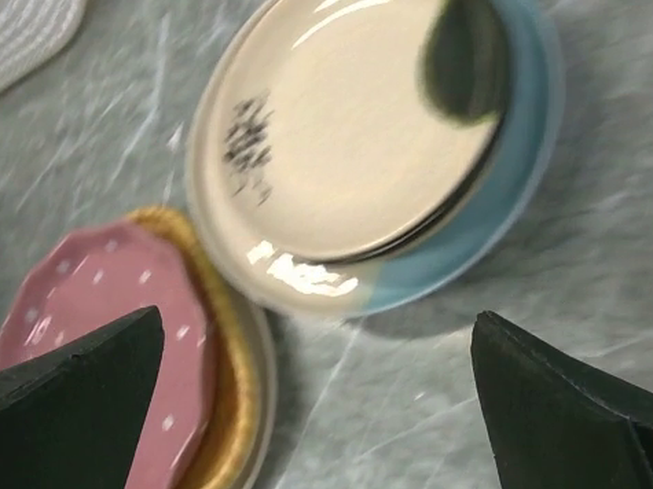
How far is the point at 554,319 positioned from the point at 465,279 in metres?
0.048

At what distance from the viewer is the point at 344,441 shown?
0.967 feet

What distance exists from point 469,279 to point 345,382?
9.0cm

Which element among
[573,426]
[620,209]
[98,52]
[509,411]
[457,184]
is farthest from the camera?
[98,52]

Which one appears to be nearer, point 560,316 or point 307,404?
point 560,316

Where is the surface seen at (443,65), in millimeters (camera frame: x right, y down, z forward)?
(50, -76, 229)

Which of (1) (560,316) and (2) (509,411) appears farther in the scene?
(1) (560,316)

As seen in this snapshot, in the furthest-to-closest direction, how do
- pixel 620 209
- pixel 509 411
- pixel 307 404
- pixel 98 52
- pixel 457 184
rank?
pixel 98 52 > pixel 307 404 > pixel 620 209 > pixel 457 184 > pixel 509 411

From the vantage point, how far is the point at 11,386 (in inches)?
3.54

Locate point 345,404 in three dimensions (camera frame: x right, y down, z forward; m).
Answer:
(0.011, 0.089, 0.300)

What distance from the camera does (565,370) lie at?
3.86 inches

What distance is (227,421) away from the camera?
30.0 cm

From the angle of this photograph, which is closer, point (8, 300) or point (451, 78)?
point (451, 78)

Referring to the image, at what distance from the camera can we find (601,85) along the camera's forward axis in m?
0.275

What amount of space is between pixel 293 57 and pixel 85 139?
278 millimetres

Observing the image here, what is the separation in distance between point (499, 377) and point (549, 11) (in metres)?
0.252

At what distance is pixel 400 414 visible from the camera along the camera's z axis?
283 millimetres

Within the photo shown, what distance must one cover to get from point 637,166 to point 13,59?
527 mm

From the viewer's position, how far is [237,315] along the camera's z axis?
323 millimetres

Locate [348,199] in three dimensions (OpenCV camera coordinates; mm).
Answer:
(10, -19, 238)

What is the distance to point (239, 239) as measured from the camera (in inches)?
11.88

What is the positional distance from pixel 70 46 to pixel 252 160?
35.9 centimetres

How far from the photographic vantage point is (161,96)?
17.41 inches
